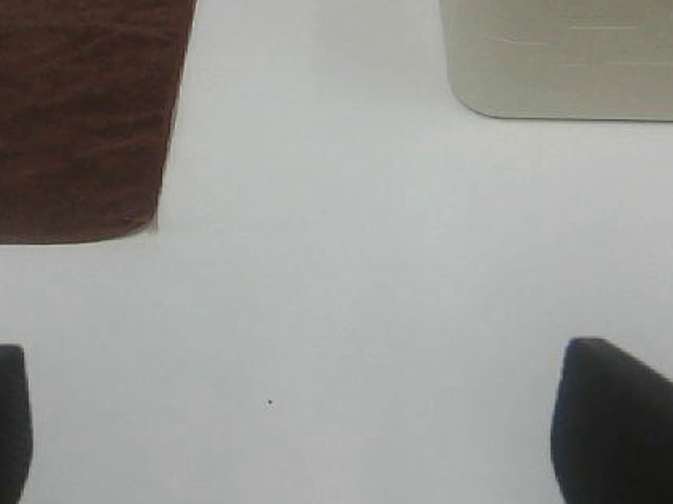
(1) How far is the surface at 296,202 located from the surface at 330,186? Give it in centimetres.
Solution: 2.2
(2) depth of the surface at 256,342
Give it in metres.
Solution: 0.398
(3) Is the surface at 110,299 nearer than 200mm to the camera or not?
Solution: No
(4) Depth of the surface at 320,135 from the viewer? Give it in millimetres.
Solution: 478
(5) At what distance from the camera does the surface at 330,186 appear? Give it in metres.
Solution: 0.456
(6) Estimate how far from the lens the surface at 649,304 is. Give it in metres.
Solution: 0.422
